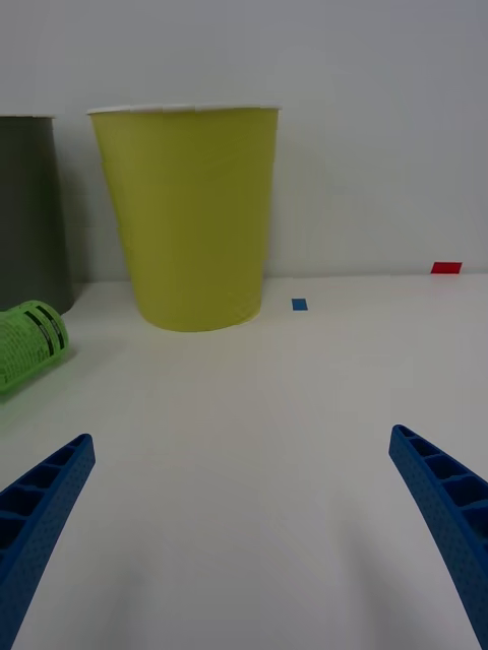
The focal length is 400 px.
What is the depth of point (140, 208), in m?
0.396
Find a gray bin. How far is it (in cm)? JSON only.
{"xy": [33, 245], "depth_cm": 45.2}
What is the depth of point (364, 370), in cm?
38.2
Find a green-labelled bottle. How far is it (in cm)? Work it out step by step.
Position in the image: (27, 339)
Edge pixels: (34, 301), (34, 375)
Size in pixels = 375 - 301 = 74 px
Actual size ≈ 7.1 cm
Distance from the camera = focal length * actual size / size in pixels = 400 * 7.1 / 74 = 38.4 cm
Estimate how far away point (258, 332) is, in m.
0.456
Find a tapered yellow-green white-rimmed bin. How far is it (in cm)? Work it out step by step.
Position in the image: (192, 208)
Edge pixels: (183, 106), (185, 330)
Size in pixels = sqrt((185 - 183)^2 + (330 - 106)^2) = 224 px
Actual size ≈ 22.7 cm
Distance from the camera = focal length * actual size / size in pixels = 400 * 22.7 / 224 = 40.5 cm
